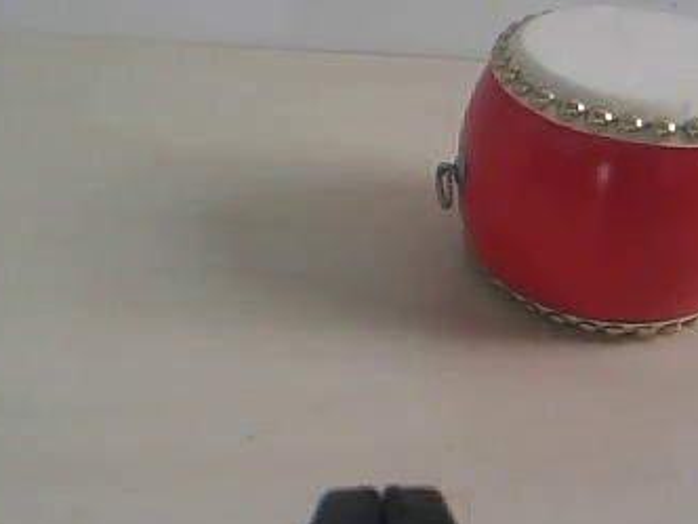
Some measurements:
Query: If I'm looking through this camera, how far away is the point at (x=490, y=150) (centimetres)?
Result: 41.8 cm
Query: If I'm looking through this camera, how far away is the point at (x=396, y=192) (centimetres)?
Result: 52.8 cm
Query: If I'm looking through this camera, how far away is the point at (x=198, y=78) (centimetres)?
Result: 62.5 cm
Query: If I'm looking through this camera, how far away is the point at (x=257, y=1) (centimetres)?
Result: 65.4 cm
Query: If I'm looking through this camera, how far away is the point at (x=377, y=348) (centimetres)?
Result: 42.0 cm
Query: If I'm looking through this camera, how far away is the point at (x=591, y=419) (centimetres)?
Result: 39.1 cm
